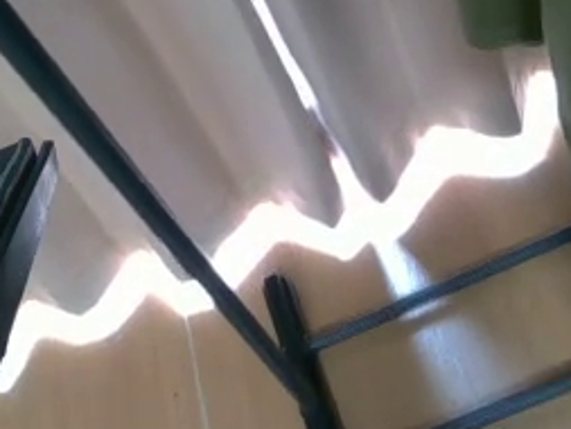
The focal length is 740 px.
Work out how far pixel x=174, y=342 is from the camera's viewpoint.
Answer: 1042 mm
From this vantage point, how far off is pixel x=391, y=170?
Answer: 967 mm
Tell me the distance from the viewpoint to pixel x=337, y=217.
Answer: 997 mm
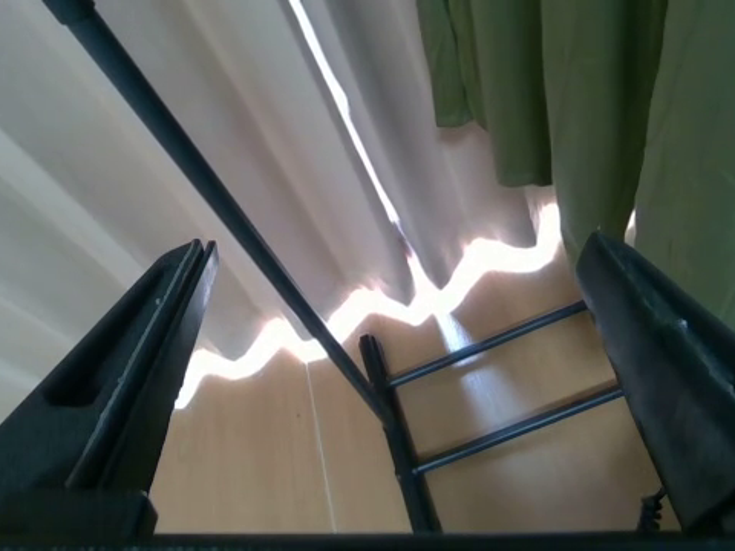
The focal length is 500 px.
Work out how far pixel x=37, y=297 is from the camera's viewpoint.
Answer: 828 mm
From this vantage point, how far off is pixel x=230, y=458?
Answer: 987 mm
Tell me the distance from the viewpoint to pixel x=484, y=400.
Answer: 893 mm
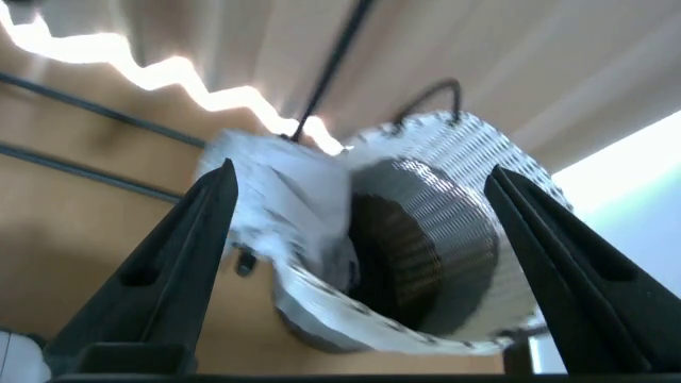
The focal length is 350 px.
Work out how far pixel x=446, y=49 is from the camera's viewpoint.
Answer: 722 mm
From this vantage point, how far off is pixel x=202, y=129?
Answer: 881 mm
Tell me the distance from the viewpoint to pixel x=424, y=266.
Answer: 854 mm
